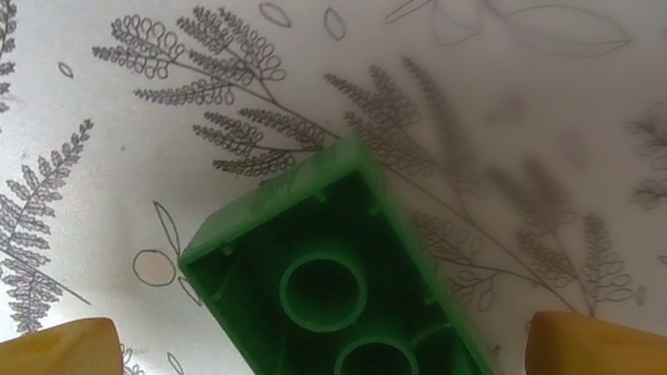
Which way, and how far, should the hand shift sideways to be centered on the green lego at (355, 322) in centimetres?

0.5 cm to the right.

